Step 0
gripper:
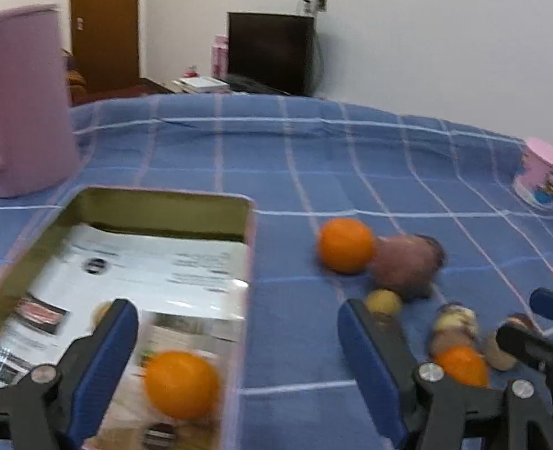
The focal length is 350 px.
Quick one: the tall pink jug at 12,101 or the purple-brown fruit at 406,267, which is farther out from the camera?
The tall pink jug
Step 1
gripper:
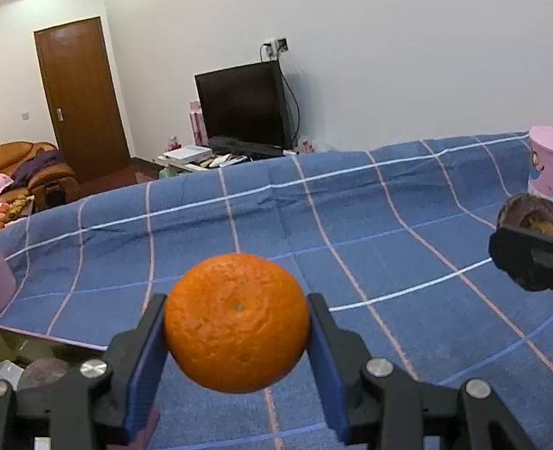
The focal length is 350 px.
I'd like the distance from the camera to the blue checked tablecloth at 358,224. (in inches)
14.2 inches
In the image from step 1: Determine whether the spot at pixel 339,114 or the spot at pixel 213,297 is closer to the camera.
The spot at pixel 213,297
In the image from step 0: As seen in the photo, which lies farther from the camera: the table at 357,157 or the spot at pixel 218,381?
The table at 357,157
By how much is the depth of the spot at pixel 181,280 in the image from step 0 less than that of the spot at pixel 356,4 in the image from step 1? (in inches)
35.7 inches
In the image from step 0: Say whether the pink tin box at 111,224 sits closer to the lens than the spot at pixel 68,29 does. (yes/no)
Yes
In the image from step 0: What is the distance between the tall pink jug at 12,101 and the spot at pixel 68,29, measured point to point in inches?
160.9 inches
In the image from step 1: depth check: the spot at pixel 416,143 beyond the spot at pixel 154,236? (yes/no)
Yes
